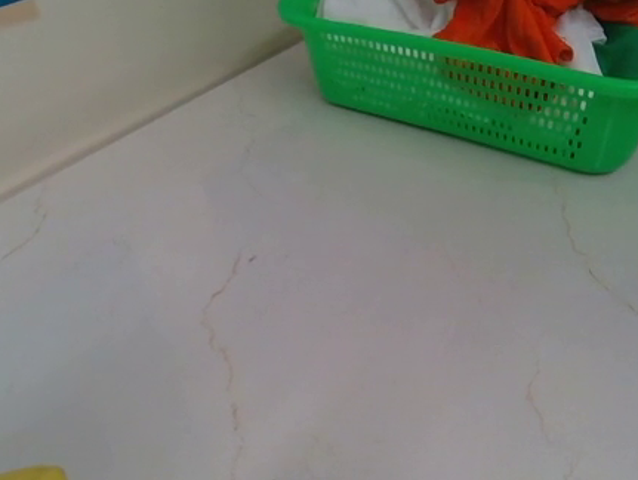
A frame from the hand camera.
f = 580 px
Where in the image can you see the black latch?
I can't answer that: there isn't a black latch in the photo.
Any table in view?
yes
How far back from the lens is the spot at pixel (231, 286)?
Looks like 15.8 inches.
Point to the tray, then give the depth in inches.
(515, 89), 18.0 inches
